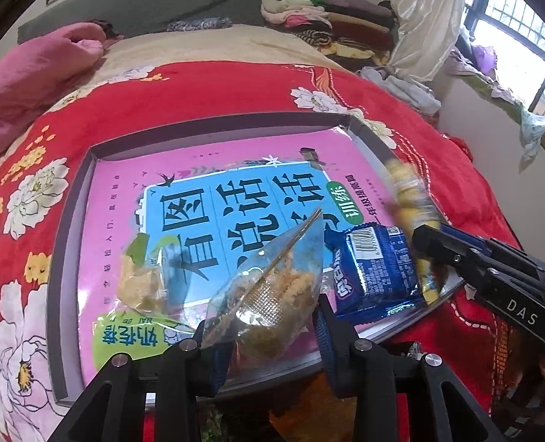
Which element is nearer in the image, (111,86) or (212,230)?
(212,230)

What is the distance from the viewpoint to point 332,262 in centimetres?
16.5

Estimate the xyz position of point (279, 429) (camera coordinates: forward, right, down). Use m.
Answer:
(0.068, 0.002, 0.084)

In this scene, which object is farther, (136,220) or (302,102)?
(302,102)

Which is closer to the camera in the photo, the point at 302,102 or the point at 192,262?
the point at 192,262

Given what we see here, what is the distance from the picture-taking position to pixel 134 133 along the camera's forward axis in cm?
19.8

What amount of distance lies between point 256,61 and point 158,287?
0.609 metres

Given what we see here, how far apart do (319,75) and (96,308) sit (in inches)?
22.07

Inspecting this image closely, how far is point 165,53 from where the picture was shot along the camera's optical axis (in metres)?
0.571

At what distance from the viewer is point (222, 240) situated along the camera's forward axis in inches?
6.56

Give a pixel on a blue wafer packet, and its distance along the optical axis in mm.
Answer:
[375,272], 135 mm

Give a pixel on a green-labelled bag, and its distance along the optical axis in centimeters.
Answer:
(141, 276), 11.5 centimeters

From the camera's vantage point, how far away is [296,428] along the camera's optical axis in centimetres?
6.8

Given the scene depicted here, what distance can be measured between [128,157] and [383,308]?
10.39 inches

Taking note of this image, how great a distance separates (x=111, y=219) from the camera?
16.5 cm

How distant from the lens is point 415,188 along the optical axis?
16.6cm

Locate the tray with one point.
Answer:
[72, 222]

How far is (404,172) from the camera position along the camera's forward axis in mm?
176

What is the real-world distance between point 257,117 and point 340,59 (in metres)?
1.477

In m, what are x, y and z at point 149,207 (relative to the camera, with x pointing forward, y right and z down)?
(0.179, -0.103, -0.013)
